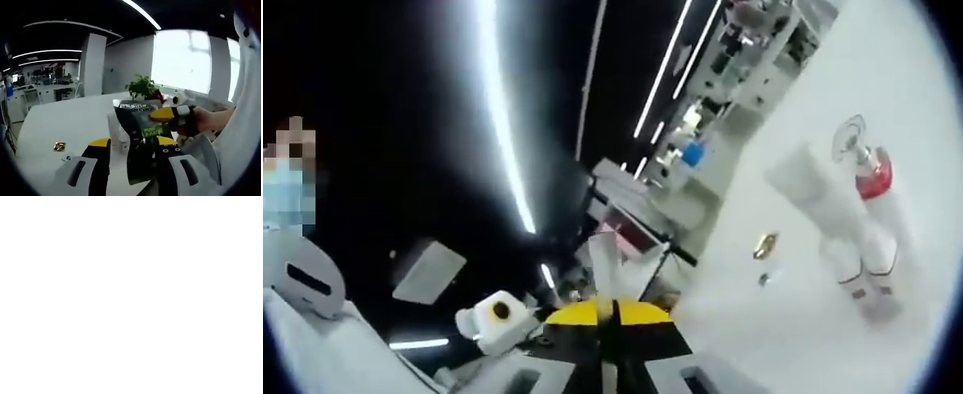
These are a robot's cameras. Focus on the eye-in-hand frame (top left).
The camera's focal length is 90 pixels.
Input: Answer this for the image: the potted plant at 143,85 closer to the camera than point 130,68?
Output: yes
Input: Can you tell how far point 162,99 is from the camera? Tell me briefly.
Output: About 1.06 meters.
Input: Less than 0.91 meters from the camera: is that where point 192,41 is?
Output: no
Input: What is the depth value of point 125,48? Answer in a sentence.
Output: Point 125,48 sits about 2.92 meters away.
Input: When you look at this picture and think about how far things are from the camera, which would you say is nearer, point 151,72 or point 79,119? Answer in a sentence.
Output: Point 79,119 is closer.
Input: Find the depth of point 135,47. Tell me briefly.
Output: About 2.67 meters from the camera.
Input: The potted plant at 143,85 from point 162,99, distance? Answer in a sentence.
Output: The distance is about 0.31 meters.
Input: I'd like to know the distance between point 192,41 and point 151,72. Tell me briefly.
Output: Best guess: 1.64 meters.
